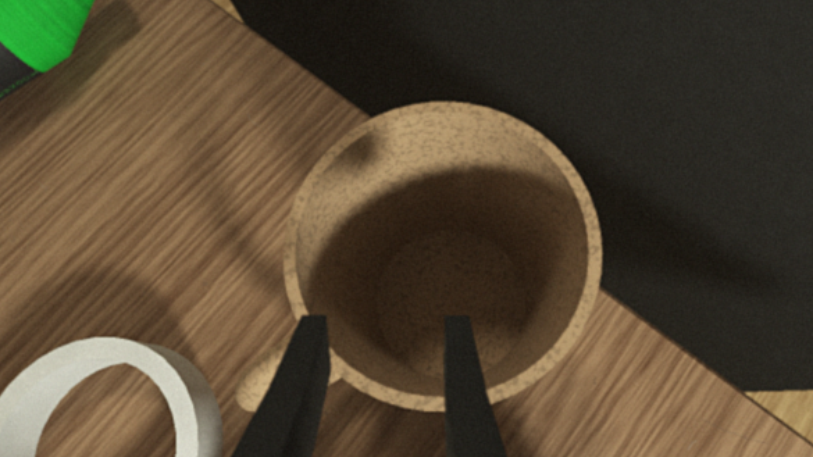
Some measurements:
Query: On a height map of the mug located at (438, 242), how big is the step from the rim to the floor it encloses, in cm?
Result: 9.9
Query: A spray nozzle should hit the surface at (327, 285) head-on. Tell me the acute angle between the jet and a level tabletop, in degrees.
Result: 4
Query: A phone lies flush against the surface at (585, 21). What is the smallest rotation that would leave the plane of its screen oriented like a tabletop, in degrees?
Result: 90
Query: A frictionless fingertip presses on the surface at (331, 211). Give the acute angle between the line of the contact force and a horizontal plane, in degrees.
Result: 4
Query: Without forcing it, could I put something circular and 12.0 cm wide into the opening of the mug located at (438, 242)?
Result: No
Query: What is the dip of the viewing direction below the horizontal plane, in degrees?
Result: 72
